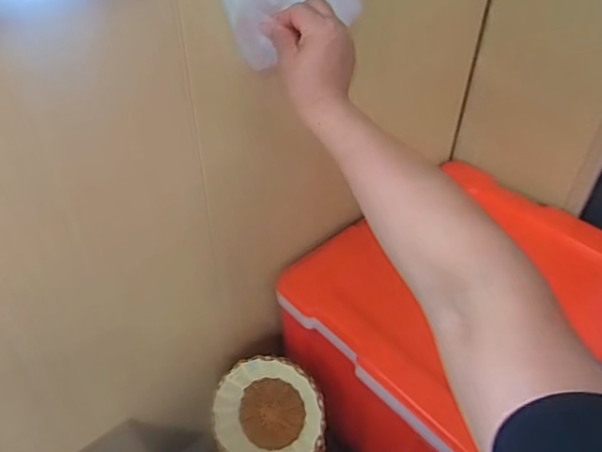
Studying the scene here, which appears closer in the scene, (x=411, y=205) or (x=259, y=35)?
(x=411, y=205)

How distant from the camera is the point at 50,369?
0.663m

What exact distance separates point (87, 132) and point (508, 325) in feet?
1.412

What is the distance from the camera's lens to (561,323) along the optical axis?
0.345m

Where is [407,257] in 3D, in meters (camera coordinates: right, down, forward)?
(0.074, 0.023, 0.414)

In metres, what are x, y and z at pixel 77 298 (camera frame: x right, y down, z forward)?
(-0.295, 0.094, 0.648)

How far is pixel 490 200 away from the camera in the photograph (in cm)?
103.7

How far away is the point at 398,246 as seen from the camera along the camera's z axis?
421 millimetres

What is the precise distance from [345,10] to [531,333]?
409 millimetres

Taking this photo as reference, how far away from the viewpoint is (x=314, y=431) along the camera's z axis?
0.832 metres

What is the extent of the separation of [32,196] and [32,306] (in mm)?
160

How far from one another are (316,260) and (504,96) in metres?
0.466

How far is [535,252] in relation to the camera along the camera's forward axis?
102.9 centimetres

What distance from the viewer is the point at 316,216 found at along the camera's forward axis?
32.48 inches

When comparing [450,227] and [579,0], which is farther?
[579,0]

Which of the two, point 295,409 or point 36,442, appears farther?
point 295,409

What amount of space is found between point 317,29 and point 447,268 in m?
0.242

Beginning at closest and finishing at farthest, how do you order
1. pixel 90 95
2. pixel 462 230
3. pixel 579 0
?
pixel 462 230 < pixel 90 95 < pixel 579 0

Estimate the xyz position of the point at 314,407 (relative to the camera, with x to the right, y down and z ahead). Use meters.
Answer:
(0.011, 0.277, 0.839)

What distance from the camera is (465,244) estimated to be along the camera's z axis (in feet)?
1.226

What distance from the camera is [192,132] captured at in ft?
2.001

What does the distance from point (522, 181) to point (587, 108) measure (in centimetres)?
19.2

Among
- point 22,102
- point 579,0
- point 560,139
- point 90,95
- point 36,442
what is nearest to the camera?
point 22,102
